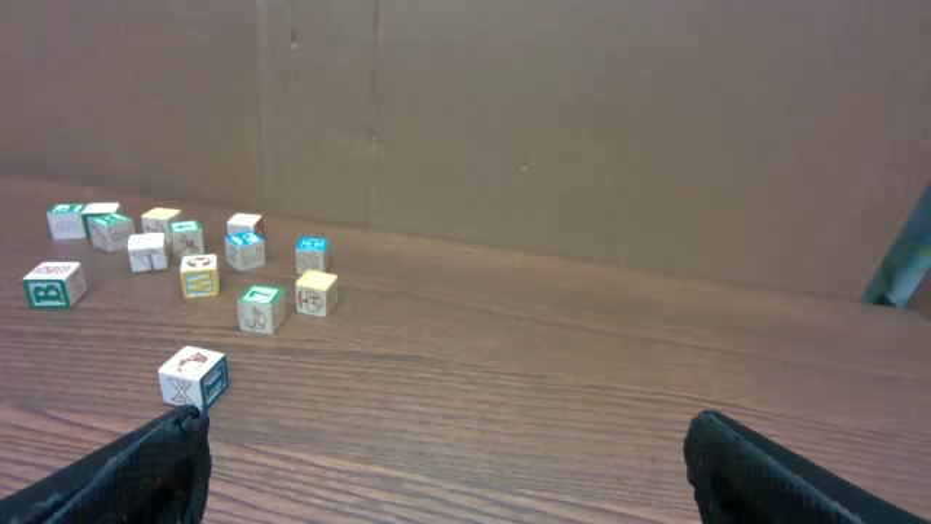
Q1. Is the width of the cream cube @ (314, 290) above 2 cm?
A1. yes

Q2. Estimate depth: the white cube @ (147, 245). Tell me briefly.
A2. Looks like 47 cm.

